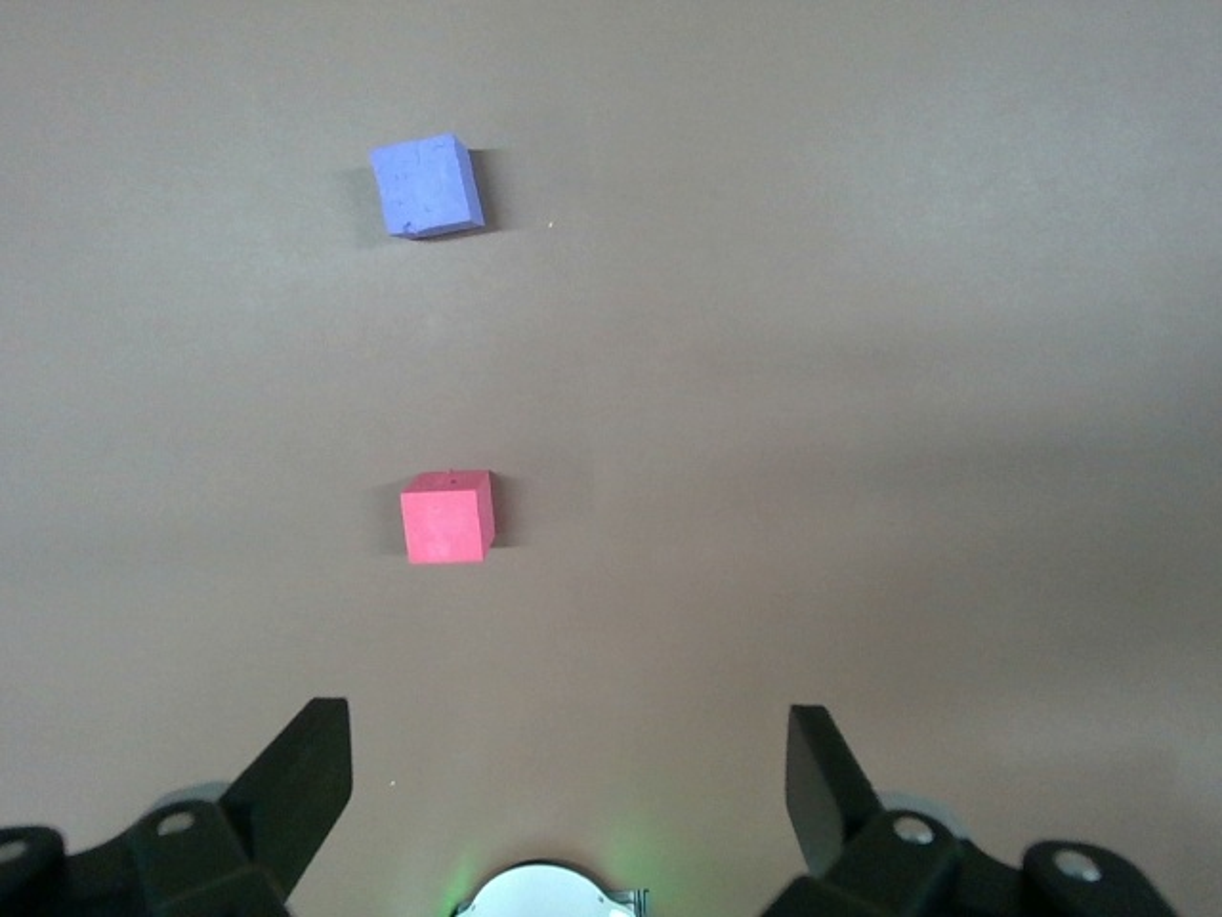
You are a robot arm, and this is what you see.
Is the purple-blue cube at (x=426, y=180) narrow enough for gripper fingers that max out at 0.03m? (yes/no)
Answer:
no
In camera-relative terms, what left/right, up/down and forward/back movement carries the pinkish-red cube at (x=447, y=505) to the position of the purple-blue cube at (x=426, y=180)?
Answer:
left 0.002m, up 0.231m, back 0.059m
